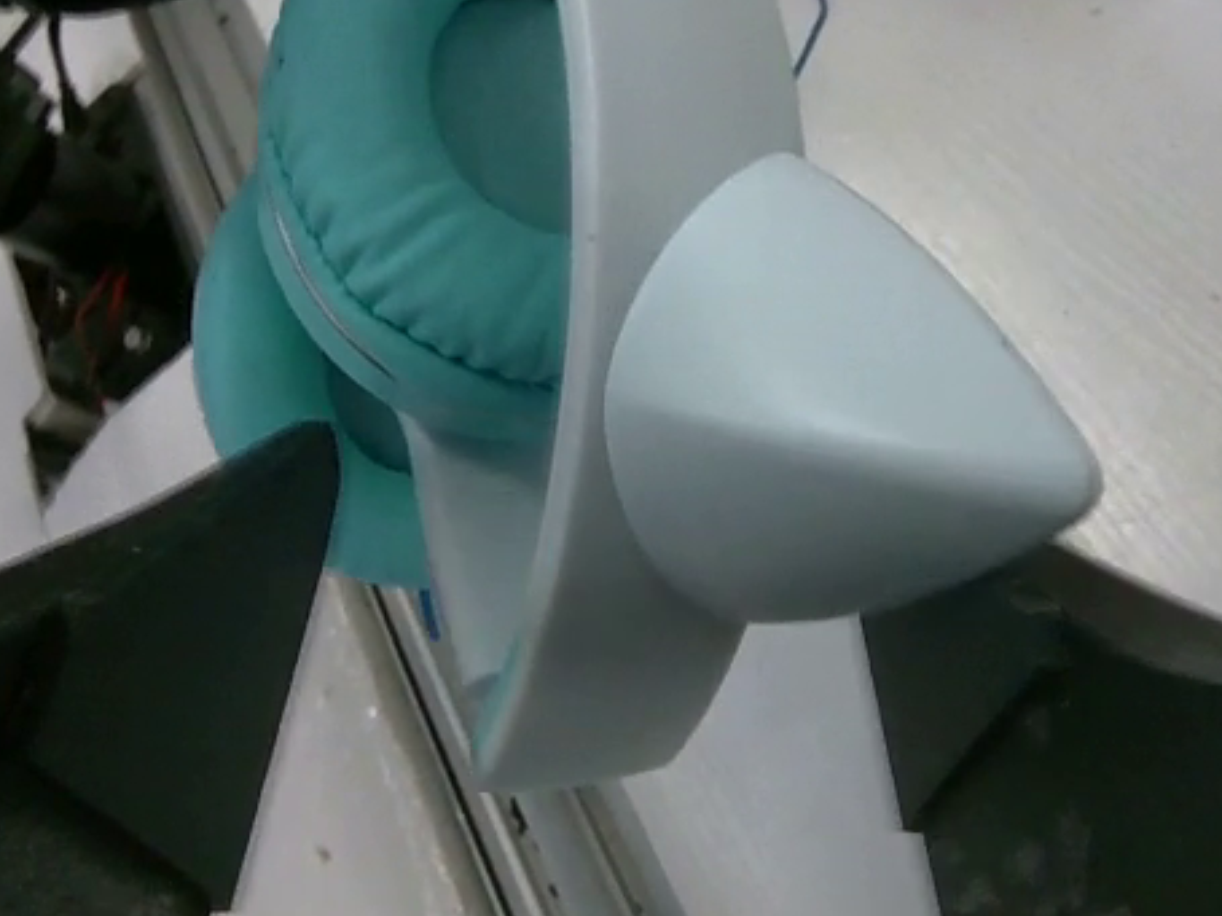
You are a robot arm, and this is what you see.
### Which horizontal direction should the white pointed ear near [836, 441] be moved so that it is in the centre of the image, not off to one side?
1) left 2) right
1

### Does the white pointed ear near [836, 441] span more than 2 cm in width?
1) Yes 2) No
1

